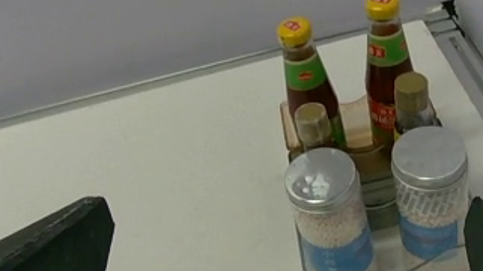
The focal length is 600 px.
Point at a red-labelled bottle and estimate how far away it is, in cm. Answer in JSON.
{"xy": [387, 53], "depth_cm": 57.0}
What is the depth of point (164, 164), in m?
0.733
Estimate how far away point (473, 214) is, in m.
0.142
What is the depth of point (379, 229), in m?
0.595
